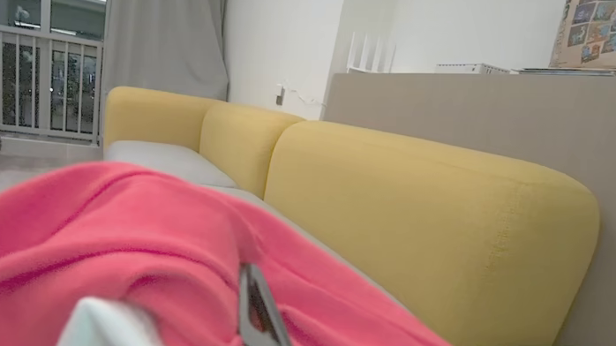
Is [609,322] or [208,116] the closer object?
[609,322]

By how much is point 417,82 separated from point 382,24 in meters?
0.763

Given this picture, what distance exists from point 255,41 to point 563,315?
2.686 metres

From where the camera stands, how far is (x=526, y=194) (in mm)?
933

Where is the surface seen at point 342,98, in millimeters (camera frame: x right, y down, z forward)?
(148, -331, 2088)

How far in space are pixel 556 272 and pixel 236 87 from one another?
2.794m

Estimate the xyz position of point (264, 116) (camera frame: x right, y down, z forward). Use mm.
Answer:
(-208, -260, 2104)

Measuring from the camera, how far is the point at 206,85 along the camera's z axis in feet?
12.183

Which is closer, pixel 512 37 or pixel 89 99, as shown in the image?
pixel 512 37

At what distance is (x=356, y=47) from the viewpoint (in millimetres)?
2251

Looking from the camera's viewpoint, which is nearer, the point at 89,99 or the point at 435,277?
the point at 435,277

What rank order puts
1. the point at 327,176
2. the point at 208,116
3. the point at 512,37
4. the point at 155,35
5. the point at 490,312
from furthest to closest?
the point at 155,35, the point at 208,116, the point at 512,37, the point at 327,176, the point at 490,312

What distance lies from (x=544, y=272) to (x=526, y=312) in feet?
0.294

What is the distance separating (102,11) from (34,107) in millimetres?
1017

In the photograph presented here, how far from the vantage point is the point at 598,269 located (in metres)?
0.990

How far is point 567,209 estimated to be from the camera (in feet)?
3.088

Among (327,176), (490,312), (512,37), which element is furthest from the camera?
(512,37)

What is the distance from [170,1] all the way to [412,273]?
10.892ft

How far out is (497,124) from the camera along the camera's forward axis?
130.4cm

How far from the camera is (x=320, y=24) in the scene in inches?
93.41

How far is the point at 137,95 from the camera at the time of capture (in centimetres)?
281.0

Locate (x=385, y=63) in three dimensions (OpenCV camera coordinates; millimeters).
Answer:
(361, -522, 2299)

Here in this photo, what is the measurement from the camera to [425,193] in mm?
1079
